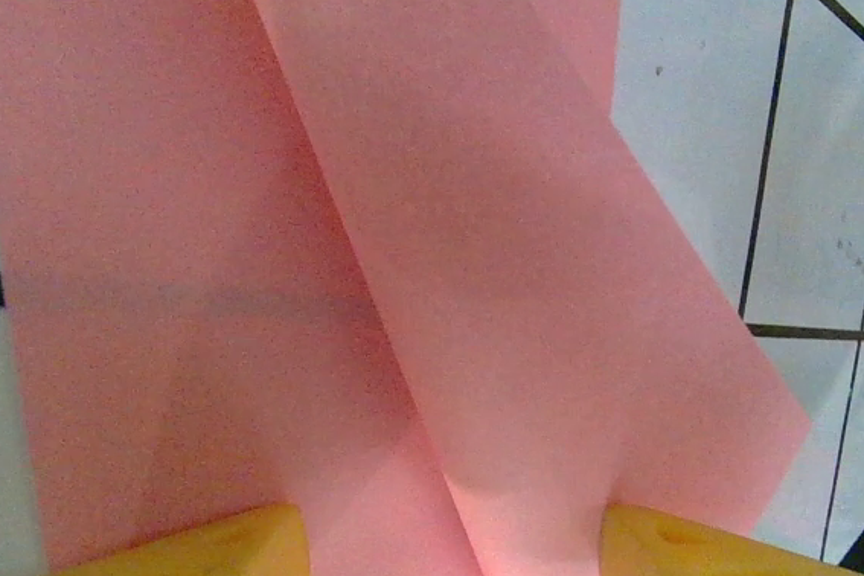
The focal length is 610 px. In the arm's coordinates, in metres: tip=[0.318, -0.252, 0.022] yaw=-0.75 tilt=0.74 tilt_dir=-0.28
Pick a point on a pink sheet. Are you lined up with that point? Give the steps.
Pink sheet: pixel (208, 358)
Where the gripper would land, going straight down: (395, 498)
Offset right in the image ≈ -0.031 m
Offset up in the image ≈ 0.030 m
Image right, in the arm's axes = (cos(yaw), sin(yaw)) = (cos(-0.75), sin(-0.75)) = (0.732, -0.682)
Image up, in the arm's axes = (-sin(yaw), cos(yaw)) = (0.682, 0.732)
Move = offset right * image right + offset up * image up = -0.031 * (0.732, -0.682) + 0.030 * (0.682, 0.732) = (-0.002, 0.043) m
Goal = tip + move = (0.318, -0.252) + (-0.002, 0.043) = (0.316, -0.209) m
Length of the move = sqrt((-0.002)^2 + 0.043^2) = 0.043 m
Lined up (within 0.02 m)? 0.043 >= 0.02, so no
